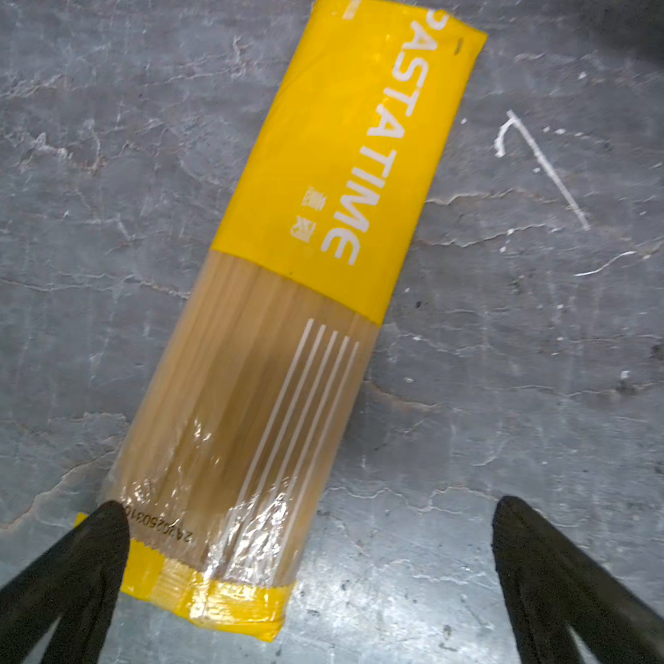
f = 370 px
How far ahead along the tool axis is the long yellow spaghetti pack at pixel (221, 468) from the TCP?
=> Around 4.0 centimetres to go.
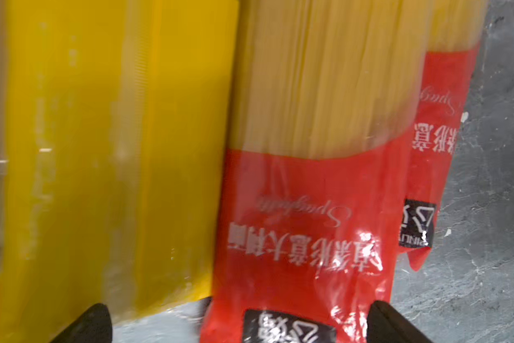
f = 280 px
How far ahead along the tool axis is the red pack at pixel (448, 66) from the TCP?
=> Around 7.1 centimetres to go.
